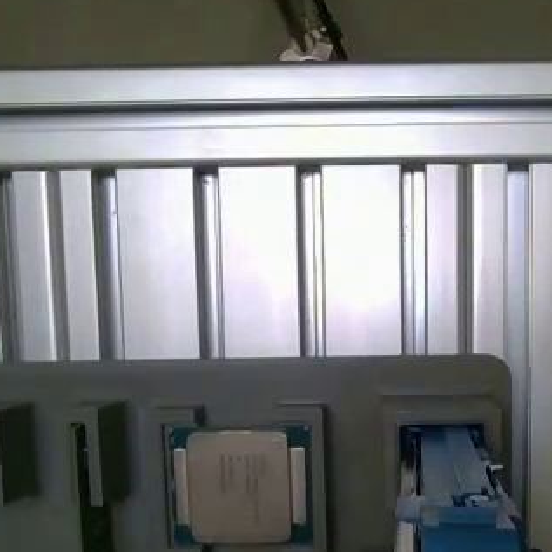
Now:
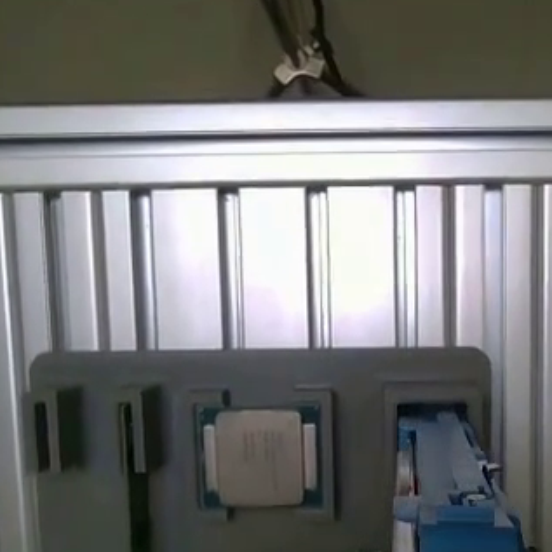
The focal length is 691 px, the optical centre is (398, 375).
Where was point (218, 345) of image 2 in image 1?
[195, 354]
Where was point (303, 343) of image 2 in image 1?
[294, 352]
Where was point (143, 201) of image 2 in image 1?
[108, 183]
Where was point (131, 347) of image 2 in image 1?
[94, 357]
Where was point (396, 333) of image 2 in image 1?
[402, 339]
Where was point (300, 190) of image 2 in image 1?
[290, 170]
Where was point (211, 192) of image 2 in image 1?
[186, 173]
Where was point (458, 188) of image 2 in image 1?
[476, 168]
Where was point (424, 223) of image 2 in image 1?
[435, 209]
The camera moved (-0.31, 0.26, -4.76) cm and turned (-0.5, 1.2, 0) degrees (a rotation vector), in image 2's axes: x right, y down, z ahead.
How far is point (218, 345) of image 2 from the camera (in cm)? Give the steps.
In image 1: (195, 354)
Lens distortion: small
Without the rotation = (195, 354) rotated by (0.5, -1.2, 0) degrees = (179, 348)
Disparity in x = 179 - 218 = -39 px
Pixels from centre = 179 - 398 = -219 px
Depth = (focal length · move right - pixels from centre · move ahead) / disparity = (691 · (-0.31) - (-219) · (-4.76)) / (-39) = (-214.21 - 1042.44) / (-39) = -1256.65 / (-39) = 32.2 cm
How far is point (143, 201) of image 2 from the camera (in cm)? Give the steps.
In image 1: (108, 183)
Lens distortion: small
Without the rotation = (108, 183) rotated by (0.5, -1.2, 0) degrees = (90, 175)
Disparity in x = 90 - 143 = -53 px
Pixels from centre = 90 - 398 = -308 px
Depth = (focal length · move right - pixels from centre · move ahead) / disparity = (691 · (-0.31) - (-308) · (-4.76)) / (-53) = (-214.21 - 1466.08) / (-53) = -1680.29 / (-53) = 31.7 cm
